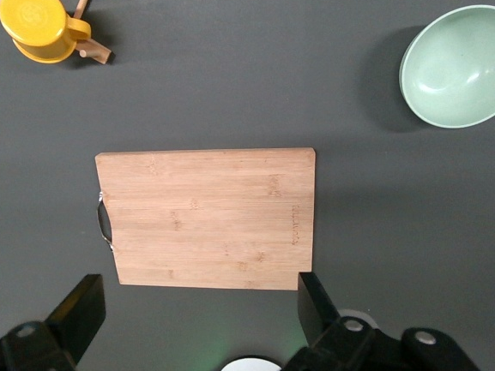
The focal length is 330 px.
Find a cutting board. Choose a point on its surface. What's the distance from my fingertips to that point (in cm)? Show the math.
Where the fingertips would meet: pixel (202, 294), depth ≈ 16.4 cm
Cutting board: pixel (214, 218), depth ≈ 52.0 cm
Forward = object depth - fingertip depth = 52.0 - 16.4 = 35.6 cm
Right of the fingertips ≈ -0.4 cm
Down from the fingertips ≈ 1.6 cm
Straight-line distance = √(forward² + right² + down²) = √(35.6² + (-0.4)² + 1.6²) = 35.6 cm
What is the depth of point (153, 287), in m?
0.59
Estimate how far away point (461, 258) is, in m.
0.50
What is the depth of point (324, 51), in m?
0.44
